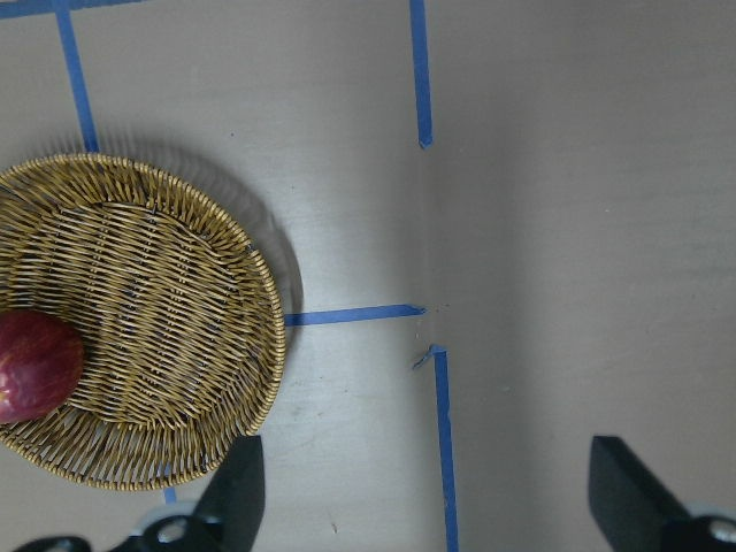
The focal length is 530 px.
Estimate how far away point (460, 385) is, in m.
0.42
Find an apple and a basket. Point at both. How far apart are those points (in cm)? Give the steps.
Apple: pixel (41, 351), depth ≈ 35.6 cm
Basket: pixel (113, 247), depth ≈ 38.9 cm
Offset in the image plane ≈ 7.8 cm
Depth offset = 38.9 − 35.6 = 3.3 cm
Straight-line distance = √(offset in the image plane² + depth offset²) = √(7.8² + 3.3²) = 8.5 cm
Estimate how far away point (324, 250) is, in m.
0.39
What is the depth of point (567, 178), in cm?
38.1
